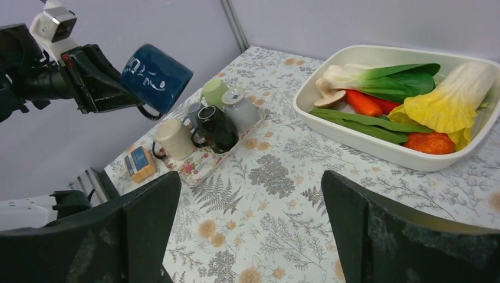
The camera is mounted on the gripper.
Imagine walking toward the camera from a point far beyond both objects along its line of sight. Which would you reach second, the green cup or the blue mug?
the blue mug

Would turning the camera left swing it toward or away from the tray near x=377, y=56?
away from

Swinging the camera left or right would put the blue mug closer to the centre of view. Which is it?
left

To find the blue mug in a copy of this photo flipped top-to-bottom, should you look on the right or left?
left

